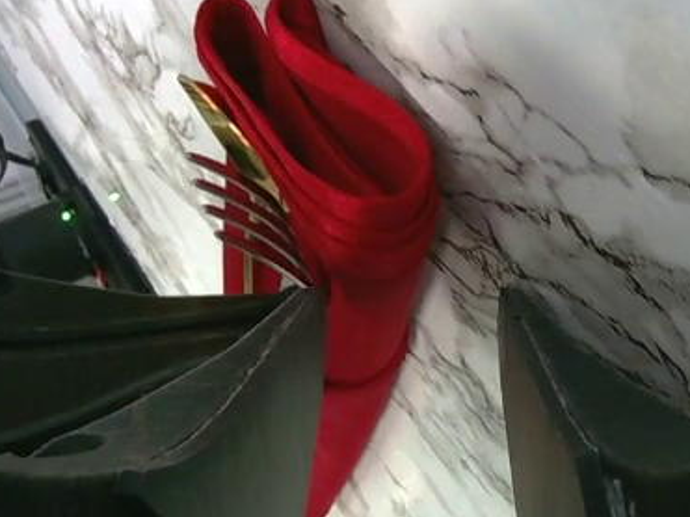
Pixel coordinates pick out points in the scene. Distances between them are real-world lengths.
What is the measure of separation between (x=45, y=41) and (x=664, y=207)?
16.29 inches

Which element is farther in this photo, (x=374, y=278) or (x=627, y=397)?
(x=374, y=278)

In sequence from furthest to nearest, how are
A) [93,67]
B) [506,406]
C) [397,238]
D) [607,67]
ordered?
1. [93,67]
2. [397,238]
3. [506,406]
4. [607,67]

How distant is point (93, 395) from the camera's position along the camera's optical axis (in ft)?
0.554

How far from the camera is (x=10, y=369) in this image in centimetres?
15.9

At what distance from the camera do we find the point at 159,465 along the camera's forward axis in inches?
2.60

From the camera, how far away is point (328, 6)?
16.0 centimetres

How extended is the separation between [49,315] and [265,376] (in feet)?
0.295

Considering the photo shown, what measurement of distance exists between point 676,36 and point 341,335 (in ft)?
0.377

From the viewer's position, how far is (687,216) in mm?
102

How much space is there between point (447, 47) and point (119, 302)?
10.2 cm

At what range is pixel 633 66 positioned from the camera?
0.098 meters

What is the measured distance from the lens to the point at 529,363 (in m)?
0.100

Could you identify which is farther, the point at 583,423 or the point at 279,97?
the point at 279,97

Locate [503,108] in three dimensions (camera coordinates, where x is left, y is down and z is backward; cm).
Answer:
(-2.8, -2.7, -12.7)

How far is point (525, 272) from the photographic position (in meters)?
0.142

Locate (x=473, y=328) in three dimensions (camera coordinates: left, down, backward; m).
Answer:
(-0.030, 0.016, -0.169)

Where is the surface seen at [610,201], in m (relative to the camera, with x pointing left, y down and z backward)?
(-0.043, -0.009, -0.114)

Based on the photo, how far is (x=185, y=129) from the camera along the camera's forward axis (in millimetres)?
286

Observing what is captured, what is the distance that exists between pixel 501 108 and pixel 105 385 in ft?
0.350

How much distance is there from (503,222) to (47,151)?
0.503 metres

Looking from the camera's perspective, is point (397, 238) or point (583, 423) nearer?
point (583, 423)

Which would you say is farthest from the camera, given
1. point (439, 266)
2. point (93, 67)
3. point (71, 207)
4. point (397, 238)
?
point (71, 207)
